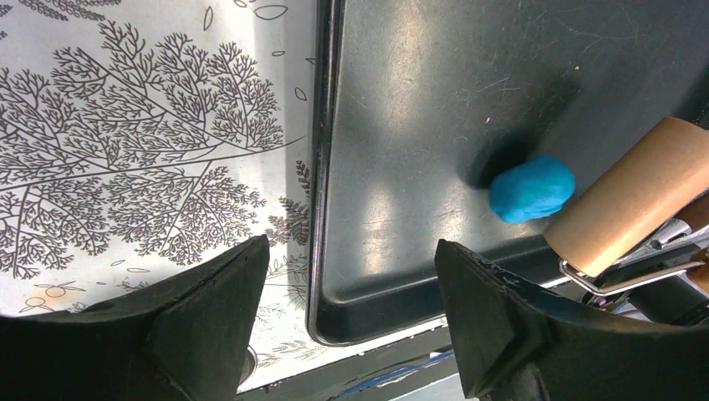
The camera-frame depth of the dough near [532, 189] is 20.3cm.
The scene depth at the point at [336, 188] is 18.3cm.
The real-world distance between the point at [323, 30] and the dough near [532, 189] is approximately 14.6cm.
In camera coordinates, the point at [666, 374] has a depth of 4.5cm.
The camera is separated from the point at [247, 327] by 12.8cm.
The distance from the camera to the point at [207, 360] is 9.3cm.
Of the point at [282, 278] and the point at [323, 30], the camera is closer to the point at [323, 30].
